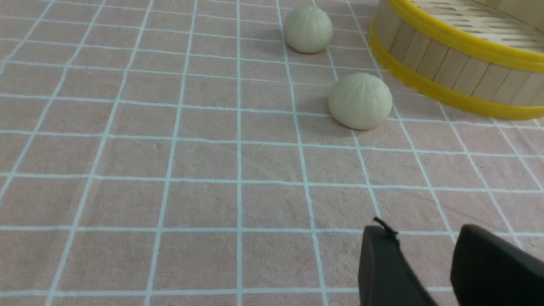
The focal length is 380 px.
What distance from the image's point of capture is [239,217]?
0.819ft

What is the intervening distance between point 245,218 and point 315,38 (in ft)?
0.744

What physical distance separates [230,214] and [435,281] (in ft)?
0.442

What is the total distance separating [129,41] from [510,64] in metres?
0.346

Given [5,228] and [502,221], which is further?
[502,221]

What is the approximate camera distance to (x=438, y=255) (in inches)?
9.91

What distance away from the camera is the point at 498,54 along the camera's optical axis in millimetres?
329

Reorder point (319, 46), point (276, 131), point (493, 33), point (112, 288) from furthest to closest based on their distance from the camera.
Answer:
1. point (493, 33)
2. point (319, 46)
3. point (276, 131)
4. point (112, 288)

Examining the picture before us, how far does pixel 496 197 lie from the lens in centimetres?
29.6

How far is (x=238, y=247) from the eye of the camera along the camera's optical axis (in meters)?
0.235

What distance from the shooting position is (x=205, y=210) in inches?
9.83

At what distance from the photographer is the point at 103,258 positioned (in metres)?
0.217

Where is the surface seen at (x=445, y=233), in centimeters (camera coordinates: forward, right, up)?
(26.5, 11.7, -5.2)

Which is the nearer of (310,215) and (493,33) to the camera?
(310,215)

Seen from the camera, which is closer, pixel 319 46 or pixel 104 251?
pixel 104 251

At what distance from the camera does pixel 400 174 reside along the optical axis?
0.298m

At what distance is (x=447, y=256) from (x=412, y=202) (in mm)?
44

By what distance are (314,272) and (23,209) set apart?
179mm

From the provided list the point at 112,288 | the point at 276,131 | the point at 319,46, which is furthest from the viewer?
the point at 319,46

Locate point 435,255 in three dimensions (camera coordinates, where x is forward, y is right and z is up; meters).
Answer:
(0.251, 0.105, -0.064)

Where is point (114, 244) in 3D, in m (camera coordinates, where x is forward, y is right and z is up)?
(0.224, -0.093, -0.050)

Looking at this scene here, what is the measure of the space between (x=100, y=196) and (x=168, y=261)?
66mm

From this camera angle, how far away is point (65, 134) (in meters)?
0.278
